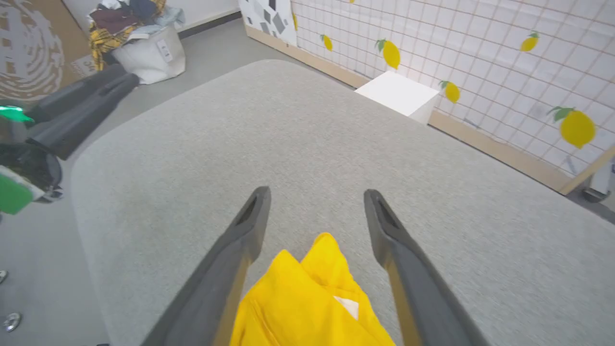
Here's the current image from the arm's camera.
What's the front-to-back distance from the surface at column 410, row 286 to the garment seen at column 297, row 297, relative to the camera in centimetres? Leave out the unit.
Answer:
13.3
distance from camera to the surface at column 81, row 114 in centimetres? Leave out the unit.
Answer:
16.7
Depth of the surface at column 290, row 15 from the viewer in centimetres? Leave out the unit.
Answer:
115.5
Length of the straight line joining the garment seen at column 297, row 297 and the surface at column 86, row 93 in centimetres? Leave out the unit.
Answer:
25.0
